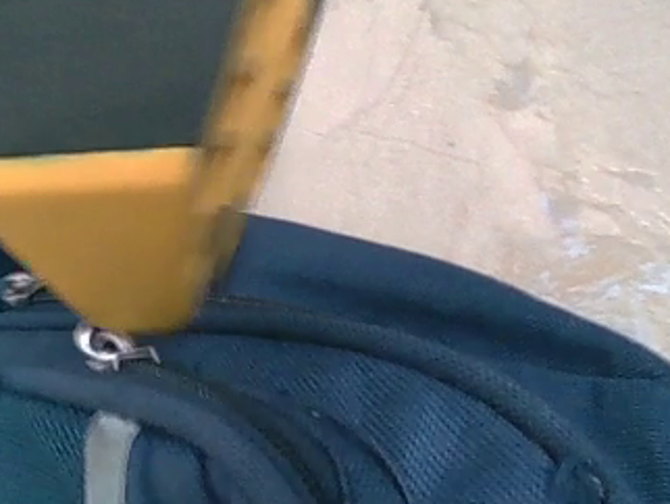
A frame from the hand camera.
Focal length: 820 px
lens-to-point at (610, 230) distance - 271 millimetres.
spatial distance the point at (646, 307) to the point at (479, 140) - 87 millimetres.
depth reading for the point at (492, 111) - 308 millimetres.
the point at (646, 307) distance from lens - 255 millimetres.
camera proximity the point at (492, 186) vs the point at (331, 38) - The point at (492, 186).
